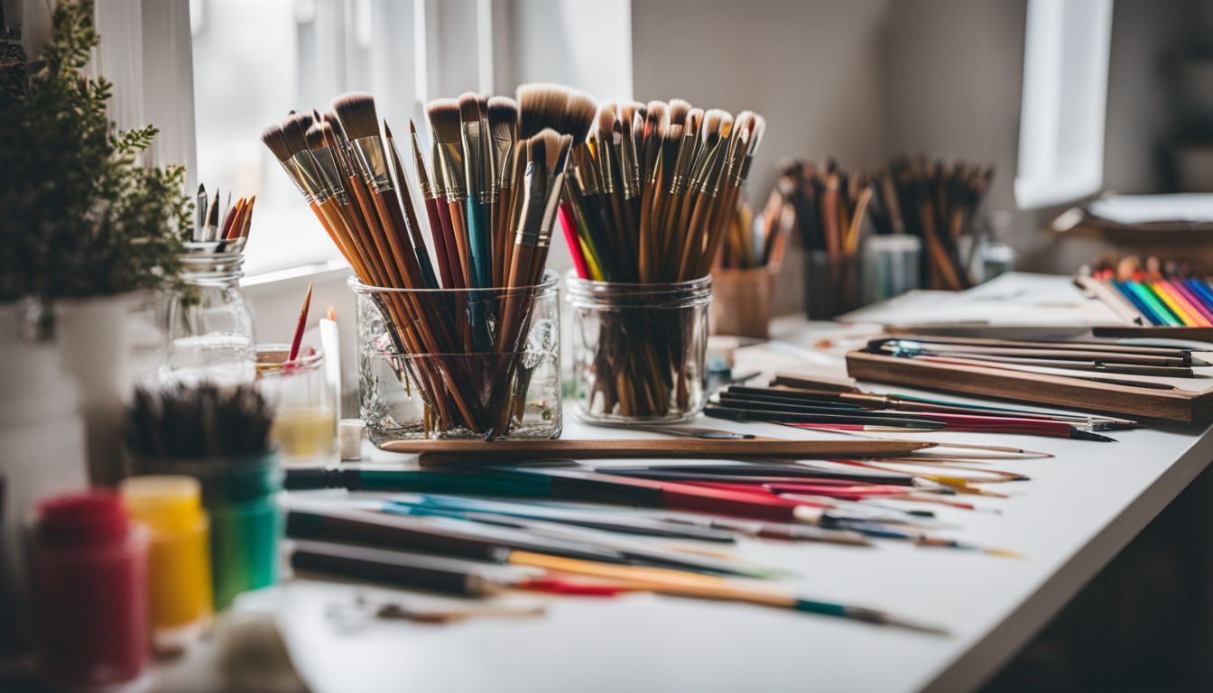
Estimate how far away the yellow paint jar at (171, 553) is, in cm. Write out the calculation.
Edge pixels: (152, 475), (189, 645)
Real span ≈ 9.0 cm
Span in the image = √((189 - 152)² + (645 - 475)²) = 174 px
Focal length ≈ 1120 px
Depth = focal length · real span / span in the image = 1120 · 9.0 / 174 = 57.9 cm
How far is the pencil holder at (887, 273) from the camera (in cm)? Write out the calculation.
Edge pixels: (888, 234), (888, 299)
Real span ≈ 10.3 cm
Span in the image = 299 - 234 = 65 px
Depth = focal length · real span / span in the image = 1120 · 10.3 / 65 = 177.5 cm
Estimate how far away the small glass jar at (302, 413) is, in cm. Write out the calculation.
Edge pixels: (288, 361), (314, 464)
Real span ≈ 8.2 cm
Span in the image = √((314 - 288)² + (464 - 361)²) = 106 px
Depth = focal length · real span / span in the image = 1120 · 8.2 / 106 = 86.6 cm
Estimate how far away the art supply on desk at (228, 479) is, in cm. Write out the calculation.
Edge pixels: (193, 384), (221, 610)
Real span ≈ 13.0 cm
Span in the image = √((221 - 193)² + (610 - 384)²) = 228 px
Depth = focal length · real span / span in the image = 1120 · 13.0 / 228 = 63.9 cm
